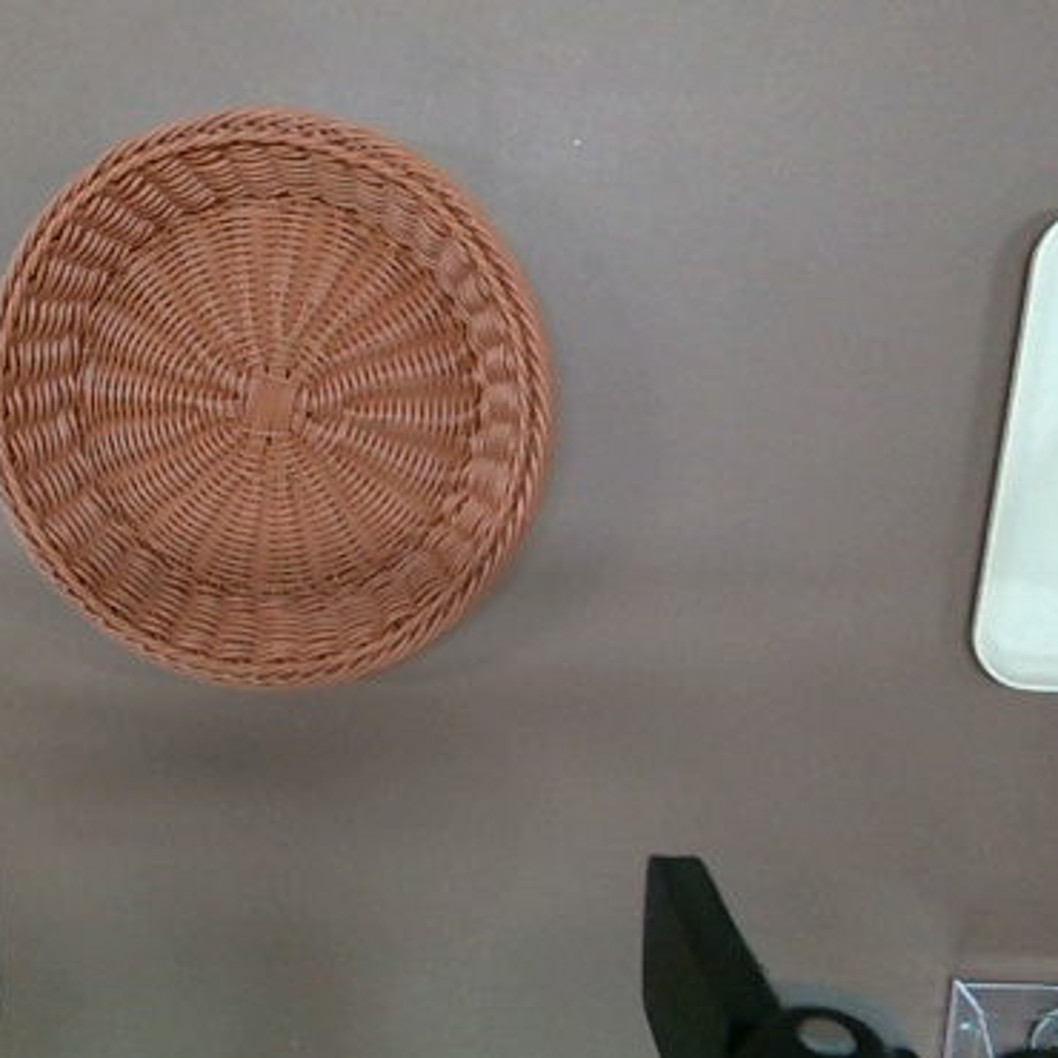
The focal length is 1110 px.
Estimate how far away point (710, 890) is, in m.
0.137
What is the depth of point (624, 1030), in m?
0.677
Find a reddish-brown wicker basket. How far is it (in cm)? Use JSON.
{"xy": [261, 393], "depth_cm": 60.5}
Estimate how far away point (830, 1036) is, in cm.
10.3
